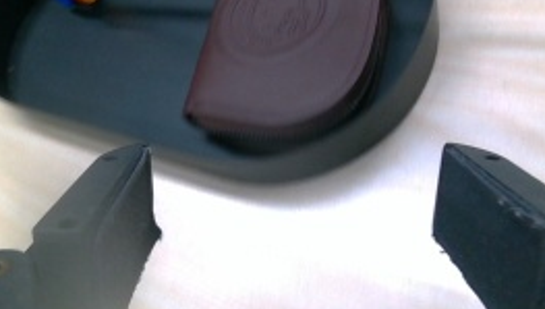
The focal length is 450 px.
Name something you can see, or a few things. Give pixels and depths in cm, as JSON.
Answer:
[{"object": "brown pouch", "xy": [293, 25], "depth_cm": 20.4}, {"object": "black tray", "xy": [411, 73], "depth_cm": 17.7}]

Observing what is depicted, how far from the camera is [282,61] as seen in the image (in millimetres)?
199

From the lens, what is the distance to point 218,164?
0.197m

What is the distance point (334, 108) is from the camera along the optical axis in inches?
7.30

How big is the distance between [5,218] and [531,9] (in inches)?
11.35

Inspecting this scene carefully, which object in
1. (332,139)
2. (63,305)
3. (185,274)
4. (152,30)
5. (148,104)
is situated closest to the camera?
(63,305)

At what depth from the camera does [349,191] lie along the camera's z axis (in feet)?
0.622

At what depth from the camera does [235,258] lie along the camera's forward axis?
0.196 metres

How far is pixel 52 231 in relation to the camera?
0.217 feet

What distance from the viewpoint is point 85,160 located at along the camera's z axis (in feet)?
0.817

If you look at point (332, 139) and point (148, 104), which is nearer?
point (332, 139)

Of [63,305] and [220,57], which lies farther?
[220,57]

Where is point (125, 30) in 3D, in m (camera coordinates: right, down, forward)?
(-0.094, -0.079, 0.281)

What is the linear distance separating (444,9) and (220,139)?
121mm

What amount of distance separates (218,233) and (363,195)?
0.066 m

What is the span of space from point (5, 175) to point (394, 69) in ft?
0.766

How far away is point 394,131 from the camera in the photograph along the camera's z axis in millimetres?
193

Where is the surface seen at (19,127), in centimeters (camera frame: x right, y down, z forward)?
(-16.3, -1.7, 28.1)
